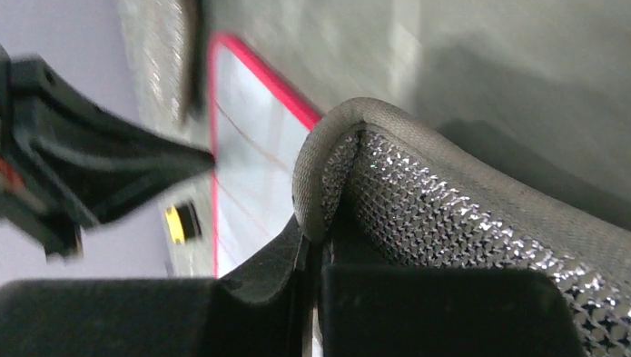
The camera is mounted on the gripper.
How far back from the lens is the point at [241, 273], in cm?
Answer:
8.3 cm
How far back from the lens is the point at [182, 15], in cm?
Answer:
23.6 cm
How far back from the lens is the point at [294, 274], in cm?
Answer:
8.0 cm
How far back from the lens is the point at [285, 148], in cm?
Answer:
18.7 cm
